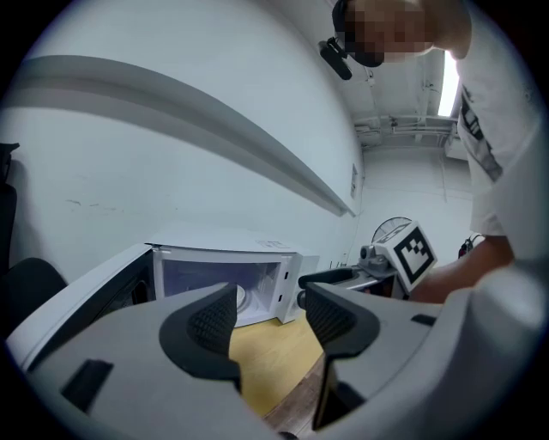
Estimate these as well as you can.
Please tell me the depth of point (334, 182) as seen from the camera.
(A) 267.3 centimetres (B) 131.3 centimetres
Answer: (B) 131.3 centimetres
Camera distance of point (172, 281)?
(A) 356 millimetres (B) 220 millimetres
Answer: (A) 356 millimetres
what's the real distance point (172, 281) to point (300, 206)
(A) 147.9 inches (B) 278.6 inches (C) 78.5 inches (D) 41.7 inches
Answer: (D) 41.7 inches
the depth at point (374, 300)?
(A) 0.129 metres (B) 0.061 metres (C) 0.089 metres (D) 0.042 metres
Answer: (B) 0.061 metres
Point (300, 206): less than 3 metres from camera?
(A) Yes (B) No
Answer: (A) Yes
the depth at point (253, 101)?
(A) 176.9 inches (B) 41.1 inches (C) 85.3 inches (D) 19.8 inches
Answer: (D) 19.8 inches
